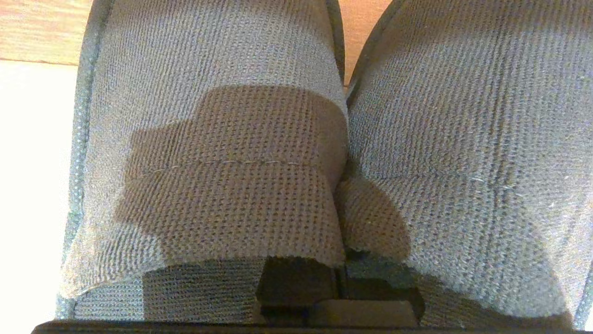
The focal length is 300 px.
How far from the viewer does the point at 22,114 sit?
0.17 m

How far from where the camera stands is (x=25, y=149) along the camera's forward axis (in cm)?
17.3

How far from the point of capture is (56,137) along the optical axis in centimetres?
17.1

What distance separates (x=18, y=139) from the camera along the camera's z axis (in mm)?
172

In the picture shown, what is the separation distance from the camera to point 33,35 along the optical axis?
185 millimetres

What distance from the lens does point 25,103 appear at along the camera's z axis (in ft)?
0.57

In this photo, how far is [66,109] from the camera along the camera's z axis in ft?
0.58

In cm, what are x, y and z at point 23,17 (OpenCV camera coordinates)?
(-17.0, -9.5, 18.5)

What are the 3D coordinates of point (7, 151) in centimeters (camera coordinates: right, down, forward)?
(-16.8, -1.1, 17.1)

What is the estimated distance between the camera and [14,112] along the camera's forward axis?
17.3 centimetres

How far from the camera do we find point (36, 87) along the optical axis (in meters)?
0.17
